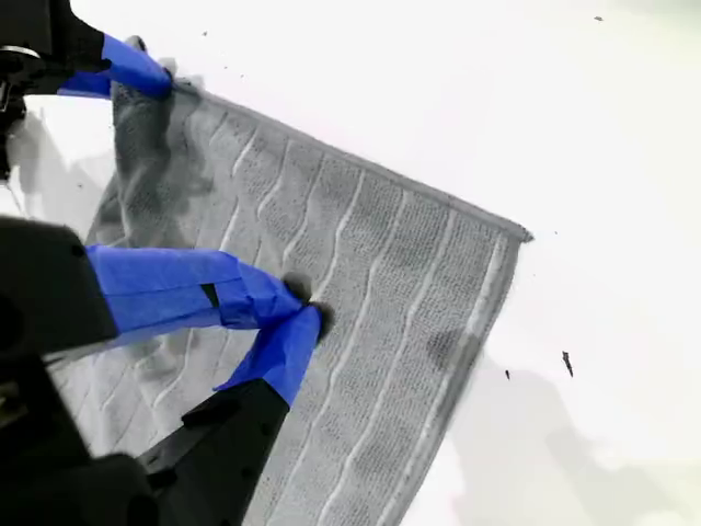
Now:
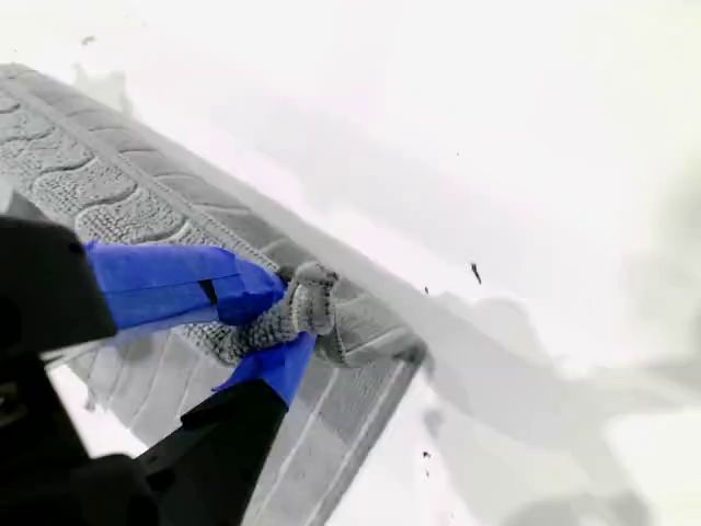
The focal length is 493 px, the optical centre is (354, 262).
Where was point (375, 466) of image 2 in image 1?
out of view
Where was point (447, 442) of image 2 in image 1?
out of view
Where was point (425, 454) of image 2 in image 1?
out of view
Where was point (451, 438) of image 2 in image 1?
out of view
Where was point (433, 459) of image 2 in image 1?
out of view
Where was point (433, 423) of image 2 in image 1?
out of view
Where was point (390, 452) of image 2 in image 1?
out of view
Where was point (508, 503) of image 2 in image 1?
out of view
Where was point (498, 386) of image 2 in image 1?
out of view
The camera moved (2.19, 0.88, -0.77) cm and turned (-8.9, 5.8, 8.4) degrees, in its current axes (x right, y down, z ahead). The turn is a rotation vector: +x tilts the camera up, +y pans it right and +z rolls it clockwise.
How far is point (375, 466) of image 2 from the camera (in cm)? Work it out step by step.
Match in image 1: out of view, so can't triangulate
Depth ≈ 21.4 cm
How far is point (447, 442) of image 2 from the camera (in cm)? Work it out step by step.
Match in image 1: out of view, so can't triangulate
Depth ≈ 19.8 cm
